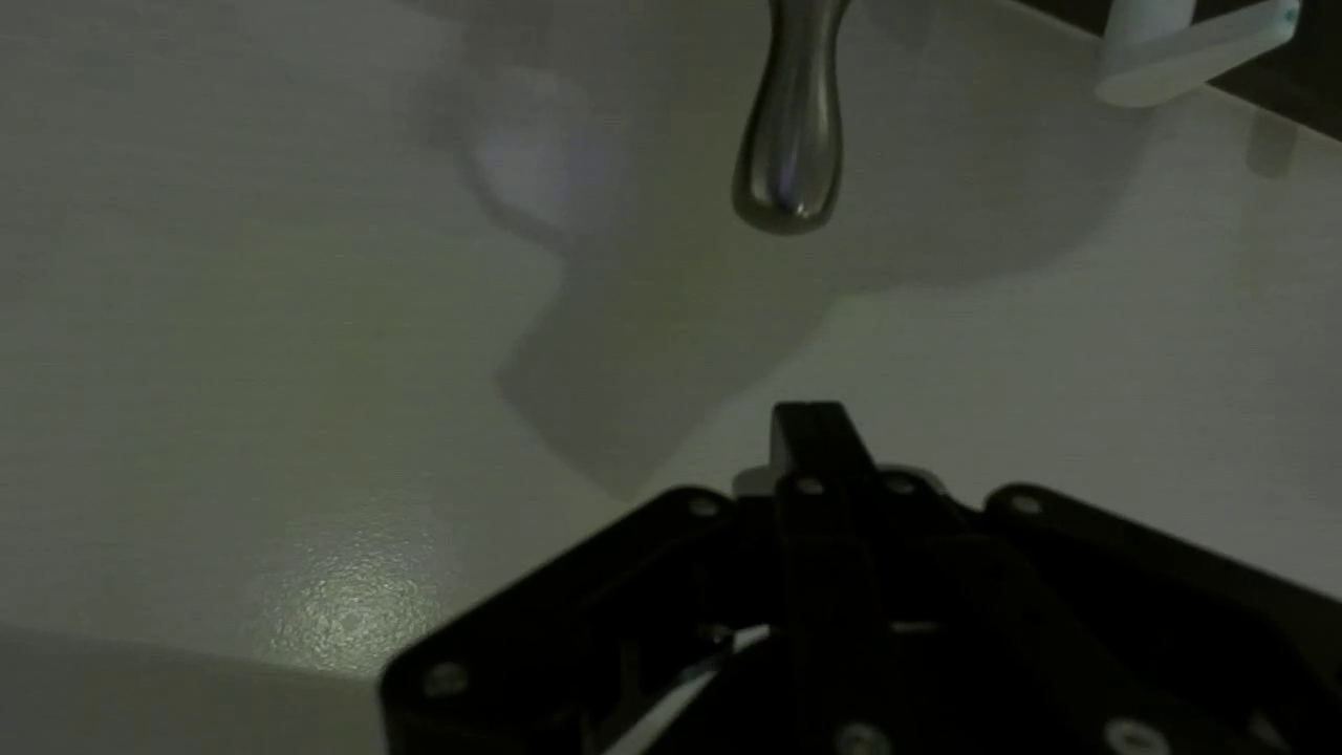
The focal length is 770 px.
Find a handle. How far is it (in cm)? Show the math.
Pixel: (789, 166)
Edges: (754, 107), (840, 121)
Size in pixels = sqrt((840 - 754)^2 + (121 - 107)^2) = 87 px
Real size ≈ 2.1 cm
Depth = focal length * real size / size in pixels = 770 * 2.1 / 87 = 18.6 cm
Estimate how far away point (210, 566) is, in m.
0.331
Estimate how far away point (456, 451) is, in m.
0.340
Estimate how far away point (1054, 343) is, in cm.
37.8
